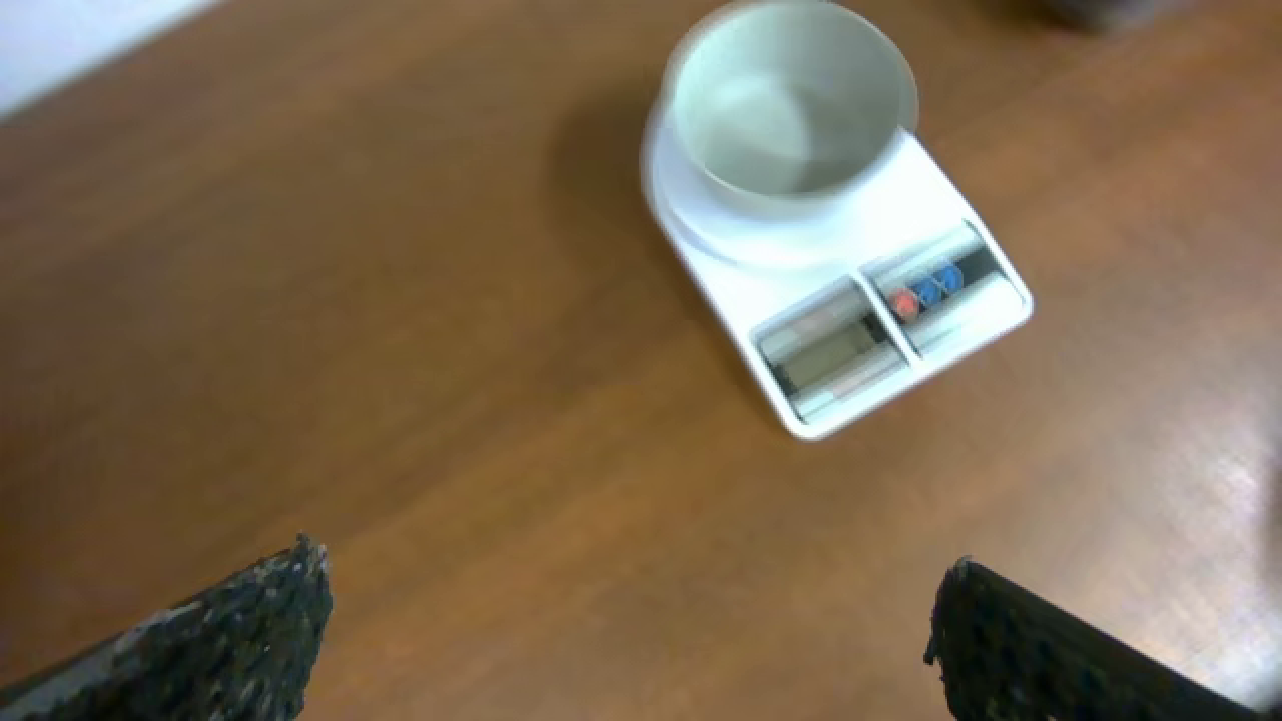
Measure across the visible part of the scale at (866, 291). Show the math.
Real size ≈ 15.5 cm
Edge pixels: (708, 299), (932, 159)
Size in the image = √((932 − 708)² + (299 − 159)²) = 264 px
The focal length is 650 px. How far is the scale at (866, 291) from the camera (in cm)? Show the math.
Depth = focal length × real size ÷ size in the image = 650 × 15.5 ÷ 264 = 38.2 cm
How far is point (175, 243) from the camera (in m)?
0.44
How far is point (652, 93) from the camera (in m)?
0.44
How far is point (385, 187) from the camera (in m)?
0.43
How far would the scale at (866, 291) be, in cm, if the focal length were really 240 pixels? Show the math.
Depth = focal length × real size ÷ size in the image = 240 × 15.5 ÷ 264 = 14.1 cm
